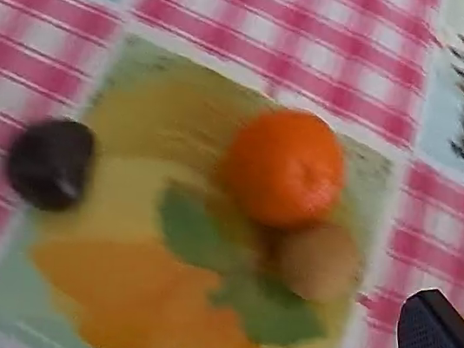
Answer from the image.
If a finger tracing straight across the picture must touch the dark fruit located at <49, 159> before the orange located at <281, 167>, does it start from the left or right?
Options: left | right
left
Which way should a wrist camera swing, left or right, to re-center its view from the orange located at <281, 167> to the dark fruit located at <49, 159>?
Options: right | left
left
